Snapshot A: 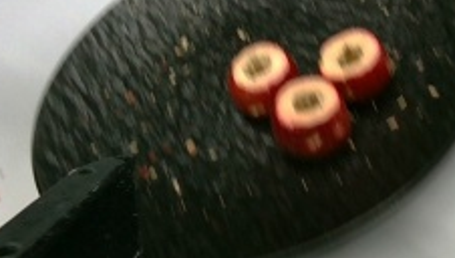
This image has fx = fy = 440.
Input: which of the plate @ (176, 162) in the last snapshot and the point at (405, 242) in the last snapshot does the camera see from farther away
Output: the plate @ (176, 162) in the last snapshot
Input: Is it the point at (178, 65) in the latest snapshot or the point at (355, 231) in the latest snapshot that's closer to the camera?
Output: the point at (355, 231) in the latest snapshot
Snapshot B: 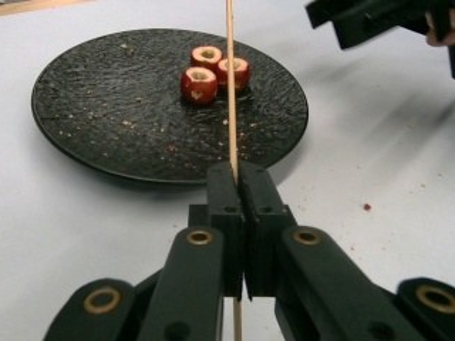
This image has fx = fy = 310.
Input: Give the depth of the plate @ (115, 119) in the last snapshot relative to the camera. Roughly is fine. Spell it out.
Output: twenty-two centimetres
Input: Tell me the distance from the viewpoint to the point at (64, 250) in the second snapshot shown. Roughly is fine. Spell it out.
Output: sixteen centimetres
